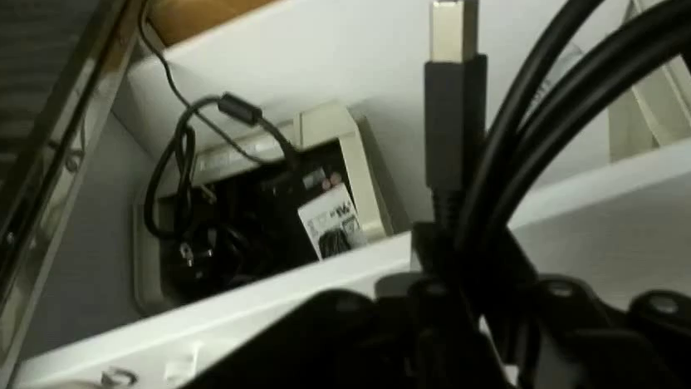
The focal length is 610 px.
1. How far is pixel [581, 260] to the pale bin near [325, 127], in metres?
0.318 m
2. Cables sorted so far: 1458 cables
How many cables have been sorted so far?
1458 cables
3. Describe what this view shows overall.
A dark gripper holds a bundled black cable with a squarish metal-tipped plug pointing up. Behind it are white-walled compartments, one of which holds a beige and black device with another black cable lying on it. A strip of brown shows at the top, and a shiny edge runs down the left side.
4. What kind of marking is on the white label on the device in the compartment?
Small dark print
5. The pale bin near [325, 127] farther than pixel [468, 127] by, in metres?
0.422 m
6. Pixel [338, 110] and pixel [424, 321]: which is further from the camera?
pixel [338, 110]
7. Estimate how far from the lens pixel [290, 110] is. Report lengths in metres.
0.617 m
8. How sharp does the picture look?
Rather soft and blurry
